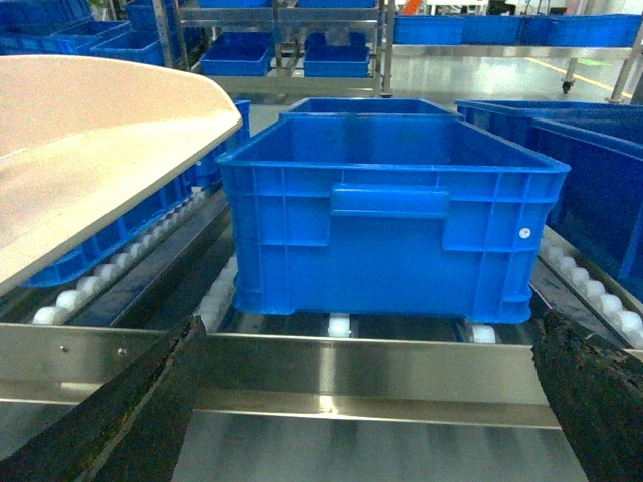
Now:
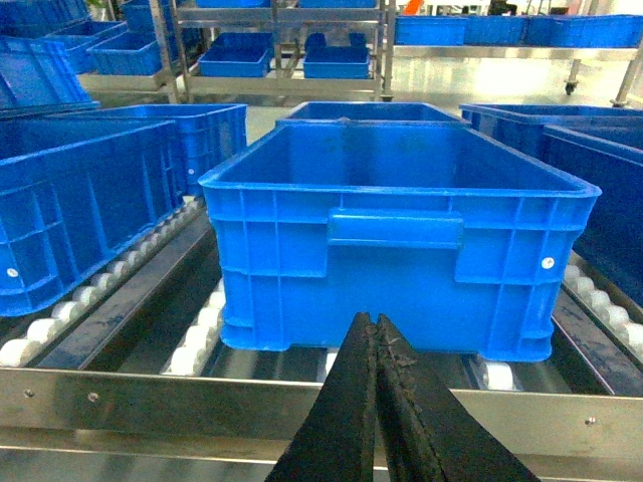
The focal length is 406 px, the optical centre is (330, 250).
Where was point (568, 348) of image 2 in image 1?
[544, 311]
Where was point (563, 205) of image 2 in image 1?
[537, 180]
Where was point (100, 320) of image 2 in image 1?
[124, 289]
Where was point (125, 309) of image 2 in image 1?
[145, 280]
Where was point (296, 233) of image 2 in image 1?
[302, 206]
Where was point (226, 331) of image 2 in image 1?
[238, 297]
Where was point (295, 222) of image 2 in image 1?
[301, 195]
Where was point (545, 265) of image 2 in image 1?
[522, 235]
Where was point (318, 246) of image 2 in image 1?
[322, 217]
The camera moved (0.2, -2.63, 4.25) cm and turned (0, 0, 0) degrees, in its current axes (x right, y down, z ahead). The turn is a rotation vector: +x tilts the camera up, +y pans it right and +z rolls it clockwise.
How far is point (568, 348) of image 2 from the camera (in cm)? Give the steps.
Match in image 1: (544, 311)
Lens distortion: small
Without the rotation = (544, 311) rotated by (0, 0, 0) degrees = (544, 311)
Disparity in y = 311 - 348 = -37 px
Pixels from centre = 311 - 250 = 61 px
Depth = (focal length · move down - pixels from centre · move ahead) / disparity = (406 · (-2.63) - 61 · 4.25) / (-37) = (-1067.78 - 259.25) / (-37) = -1327.03 / (-37) = 35.9 cm
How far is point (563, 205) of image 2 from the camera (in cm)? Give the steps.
Match in image 1: (537, 180)
Lens distortion: small
Without the rotation = (537, 180) rotated by (0, 0, 0) degrees = (537, 180)
Disparity in x = 537 - 563 = -26 px
Pixels from centre = 537 - 330 = 207 px
Depth = (focal length · move right - pixels from centre · move ahead) / disparity = (406 · 0.2 - 207 · 4.25) / (-26) = (81.2 - 879.75) / (-26) = -798.55 / (-26) = 30.7 cm
